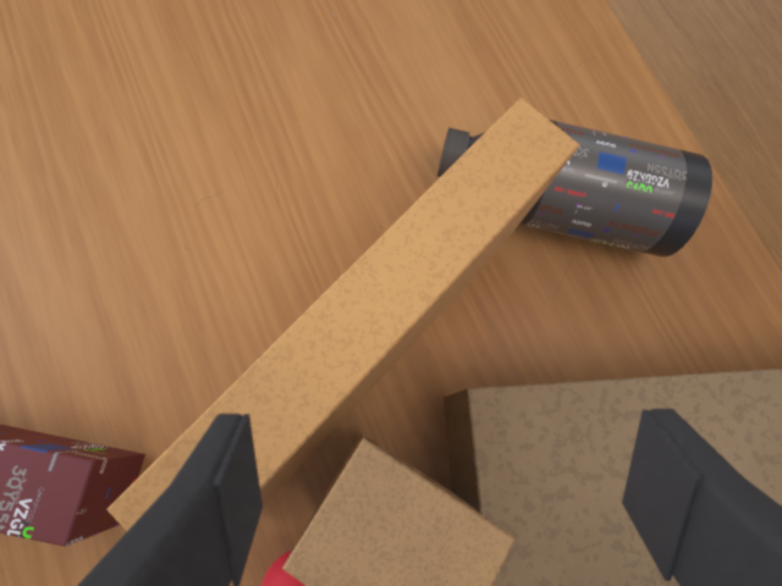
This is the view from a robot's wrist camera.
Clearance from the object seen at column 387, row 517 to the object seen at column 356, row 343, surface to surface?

14 mm

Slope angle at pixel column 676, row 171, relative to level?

3°

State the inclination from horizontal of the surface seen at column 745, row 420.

0°

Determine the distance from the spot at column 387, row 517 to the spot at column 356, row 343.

58 mm

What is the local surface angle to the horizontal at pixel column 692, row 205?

28°

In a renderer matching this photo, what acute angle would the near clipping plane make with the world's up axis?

75°

